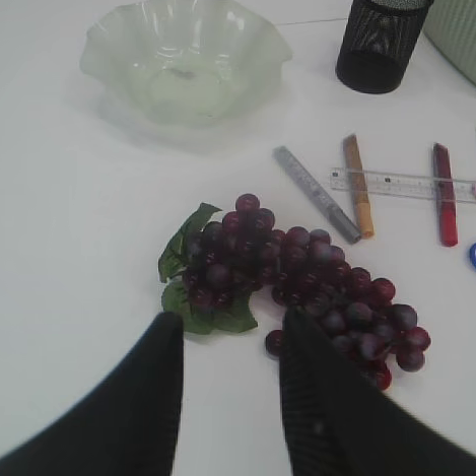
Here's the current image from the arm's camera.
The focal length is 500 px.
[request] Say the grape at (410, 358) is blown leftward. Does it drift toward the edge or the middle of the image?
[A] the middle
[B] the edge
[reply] A
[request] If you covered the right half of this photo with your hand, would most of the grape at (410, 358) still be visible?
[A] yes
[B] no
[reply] B
